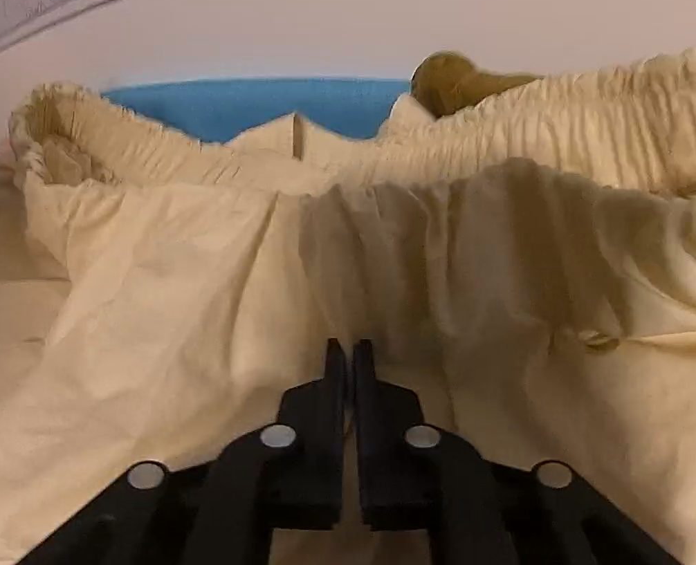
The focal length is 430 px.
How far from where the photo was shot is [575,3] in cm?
18.3

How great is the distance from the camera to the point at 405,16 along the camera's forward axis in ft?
0.757

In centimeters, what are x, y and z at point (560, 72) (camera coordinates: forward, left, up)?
(22.0, -13.3, 12.8)

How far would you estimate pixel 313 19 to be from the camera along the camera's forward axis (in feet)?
0.826

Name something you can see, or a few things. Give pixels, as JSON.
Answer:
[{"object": "cream trousers", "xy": [481, 286]}, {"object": "elastic waistband", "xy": [584, 127]}, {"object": "olive cloth", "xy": [453, 79]}]

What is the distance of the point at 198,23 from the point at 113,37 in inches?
4.45

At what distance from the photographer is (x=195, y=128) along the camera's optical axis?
1.117ft

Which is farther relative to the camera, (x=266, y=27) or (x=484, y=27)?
(x=266, y=27)

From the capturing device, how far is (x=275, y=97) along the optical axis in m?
0.296

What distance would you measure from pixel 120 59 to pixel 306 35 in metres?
0.207

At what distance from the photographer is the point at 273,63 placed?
29.1cm

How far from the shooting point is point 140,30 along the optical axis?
29.8cm

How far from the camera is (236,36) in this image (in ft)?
0.920

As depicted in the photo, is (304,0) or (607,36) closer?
(607,36)

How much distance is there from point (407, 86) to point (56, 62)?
0.406 metres

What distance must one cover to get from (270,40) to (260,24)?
15mm

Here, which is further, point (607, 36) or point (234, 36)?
point (234, 36)

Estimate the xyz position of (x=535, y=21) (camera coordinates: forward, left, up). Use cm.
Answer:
(20.2, -11.3, 15.3)
